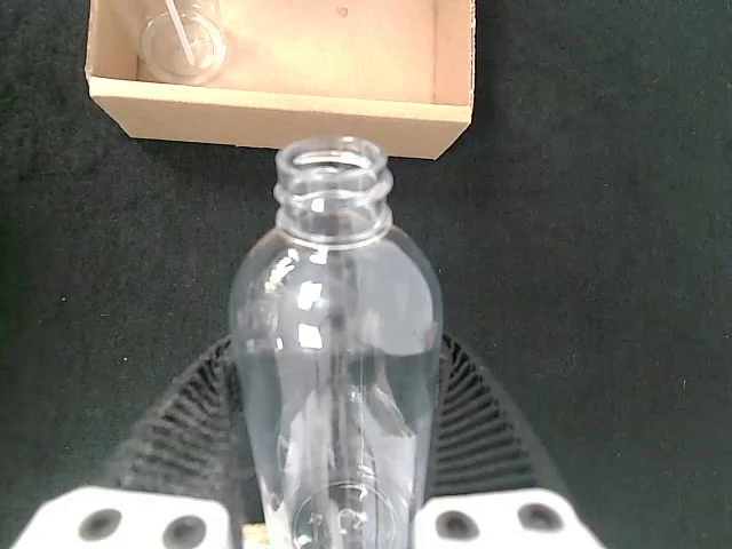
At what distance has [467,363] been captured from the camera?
11.5cm

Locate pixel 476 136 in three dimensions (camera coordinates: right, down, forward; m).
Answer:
(0.060, -0.068, 0.267)

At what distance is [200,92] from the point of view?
0.197m

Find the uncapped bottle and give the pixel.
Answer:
(337, 297)

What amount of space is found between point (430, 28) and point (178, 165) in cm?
14.3

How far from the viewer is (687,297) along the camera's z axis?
0.901ft

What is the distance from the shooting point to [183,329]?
243 millimetres

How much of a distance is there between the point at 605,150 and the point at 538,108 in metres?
0.042

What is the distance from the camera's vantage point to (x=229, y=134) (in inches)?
9.16

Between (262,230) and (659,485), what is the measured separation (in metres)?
0.238

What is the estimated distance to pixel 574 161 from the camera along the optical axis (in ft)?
0.892

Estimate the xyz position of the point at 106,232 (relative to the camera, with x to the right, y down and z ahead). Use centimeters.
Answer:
(-11.6, -1.7, 24.1)

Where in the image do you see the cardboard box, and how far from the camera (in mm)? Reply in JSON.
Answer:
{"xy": [276, 113], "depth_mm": 205}

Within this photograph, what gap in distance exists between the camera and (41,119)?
0.779 ft

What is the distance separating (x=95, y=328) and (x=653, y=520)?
0.290 m

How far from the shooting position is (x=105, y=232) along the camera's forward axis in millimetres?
241
